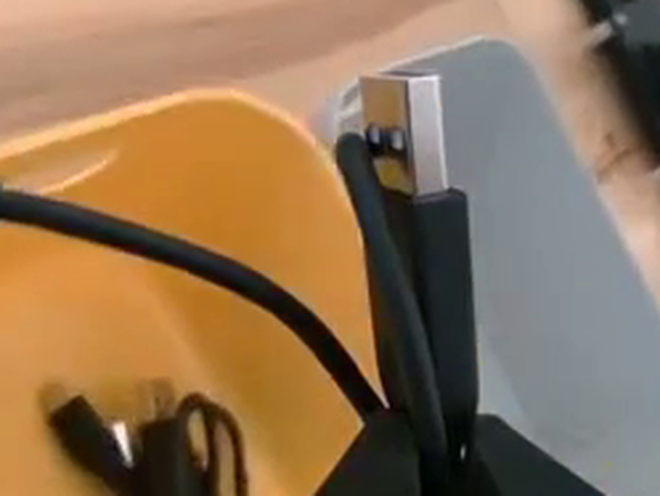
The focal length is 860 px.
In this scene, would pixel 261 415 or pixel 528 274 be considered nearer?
pixel 261 415

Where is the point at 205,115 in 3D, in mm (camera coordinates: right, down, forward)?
(-32, -33, 223)

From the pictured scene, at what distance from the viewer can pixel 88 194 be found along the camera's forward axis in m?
0.234

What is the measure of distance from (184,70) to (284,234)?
0.354 feet

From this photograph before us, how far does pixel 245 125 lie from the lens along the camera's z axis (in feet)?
0.753

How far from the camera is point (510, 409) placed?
380 mm

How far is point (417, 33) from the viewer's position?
445mm

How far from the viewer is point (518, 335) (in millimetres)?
376

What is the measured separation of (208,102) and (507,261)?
0.189 m

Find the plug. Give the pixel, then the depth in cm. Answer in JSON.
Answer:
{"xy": [417, 367], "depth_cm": 9.6}

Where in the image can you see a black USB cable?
(176, 263)

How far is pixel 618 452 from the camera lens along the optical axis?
14.08 inches

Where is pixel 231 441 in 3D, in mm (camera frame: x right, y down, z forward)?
(-31, 62, 271)

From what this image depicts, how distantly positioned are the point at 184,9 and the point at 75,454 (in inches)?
7.02

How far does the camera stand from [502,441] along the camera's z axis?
95 mm

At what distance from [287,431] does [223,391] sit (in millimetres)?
24

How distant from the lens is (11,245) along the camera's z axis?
23.5cm

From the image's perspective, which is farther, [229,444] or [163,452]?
[229,444]

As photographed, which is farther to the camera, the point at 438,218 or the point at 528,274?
the point at 528,274
